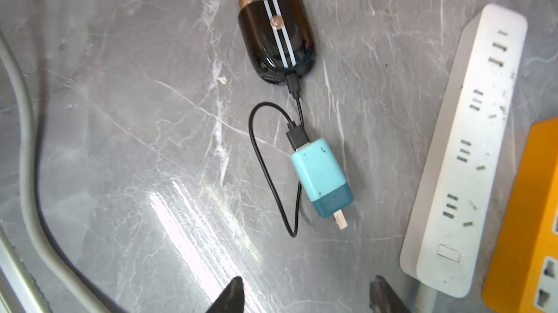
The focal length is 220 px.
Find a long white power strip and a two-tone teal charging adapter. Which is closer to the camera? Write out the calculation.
Long white power strip: pixel (470, 145), depth ≈ 17.1 cm
Two-tone teal charging adapter: pixel (321, 176), depth ≈ 14.5 cm
Comparison: 14.5 < 17.1
Closer to the camera: two-tone teal charging adapter
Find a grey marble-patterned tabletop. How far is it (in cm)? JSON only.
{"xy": [133, 131], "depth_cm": 18.7}
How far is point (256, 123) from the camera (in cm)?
19.3
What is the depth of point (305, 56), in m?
0.177
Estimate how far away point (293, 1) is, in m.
0.180
